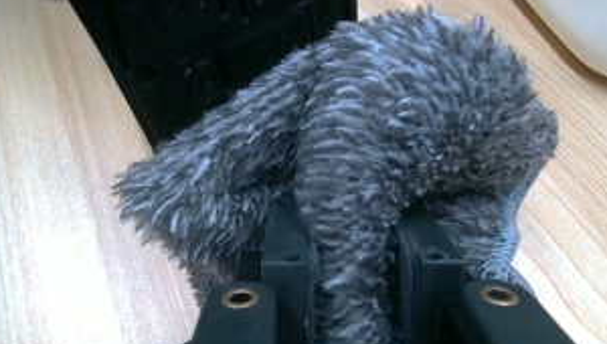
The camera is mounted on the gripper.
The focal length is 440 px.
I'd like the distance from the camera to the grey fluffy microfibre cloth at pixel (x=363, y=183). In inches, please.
3.3 in
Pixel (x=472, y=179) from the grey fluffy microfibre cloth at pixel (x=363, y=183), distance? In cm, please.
2.9 cm
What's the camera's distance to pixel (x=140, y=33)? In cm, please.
9.8 cm
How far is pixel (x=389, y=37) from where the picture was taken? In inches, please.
3.5 in
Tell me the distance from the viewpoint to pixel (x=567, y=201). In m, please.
0.179 m
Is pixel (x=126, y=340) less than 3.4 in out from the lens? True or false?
False
